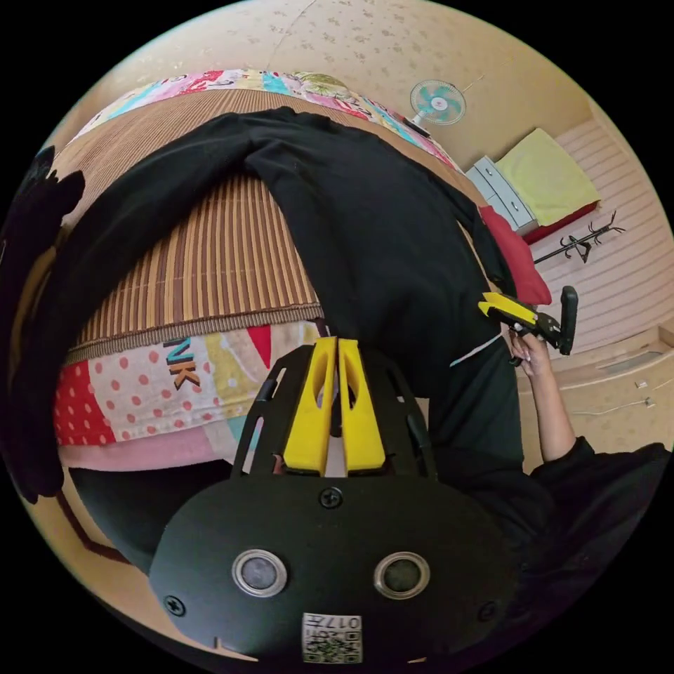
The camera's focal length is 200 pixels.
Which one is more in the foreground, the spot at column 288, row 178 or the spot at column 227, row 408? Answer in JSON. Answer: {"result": "spot at column 227, row 408"}
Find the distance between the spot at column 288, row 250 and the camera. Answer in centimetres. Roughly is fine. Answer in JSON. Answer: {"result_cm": 22}
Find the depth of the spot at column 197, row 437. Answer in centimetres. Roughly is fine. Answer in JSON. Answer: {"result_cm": 18}
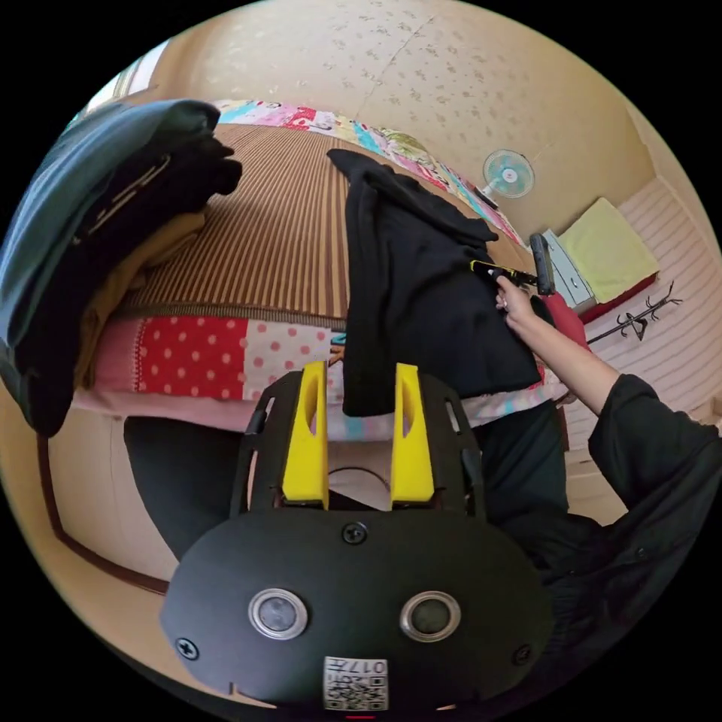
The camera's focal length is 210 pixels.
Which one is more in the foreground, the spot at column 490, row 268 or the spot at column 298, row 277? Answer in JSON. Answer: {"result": "spot at column 298, row 277"}
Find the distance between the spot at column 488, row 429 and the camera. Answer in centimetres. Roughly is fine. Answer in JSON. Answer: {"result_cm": 59}
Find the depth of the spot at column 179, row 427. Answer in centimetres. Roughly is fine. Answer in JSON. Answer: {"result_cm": 17}
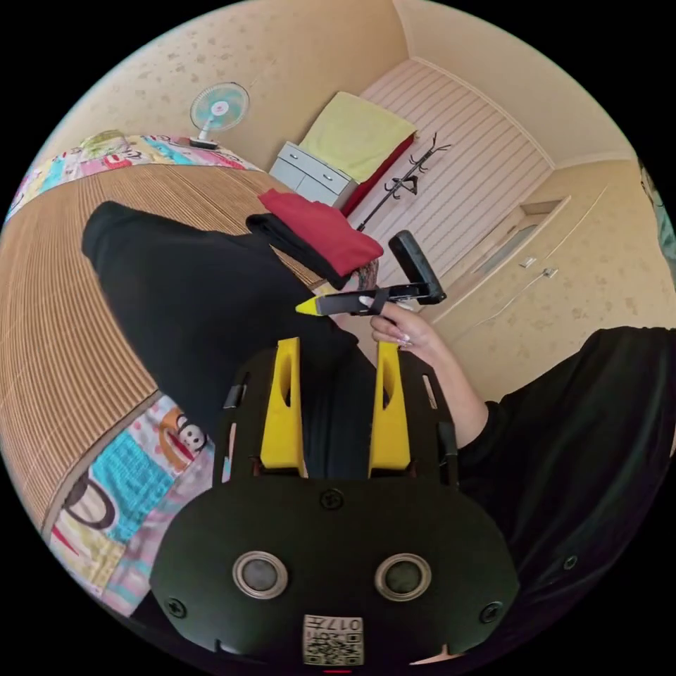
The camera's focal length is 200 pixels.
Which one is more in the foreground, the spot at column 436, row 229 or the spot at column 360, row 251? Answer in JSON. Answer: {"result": "spot at column 360, row 251"}
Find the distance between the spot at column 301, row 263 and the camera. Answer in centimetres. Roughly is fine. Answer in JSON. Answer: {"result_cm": 56}
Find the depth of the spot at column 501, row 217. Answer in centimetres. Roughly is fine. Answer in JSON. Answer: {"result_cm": 183}
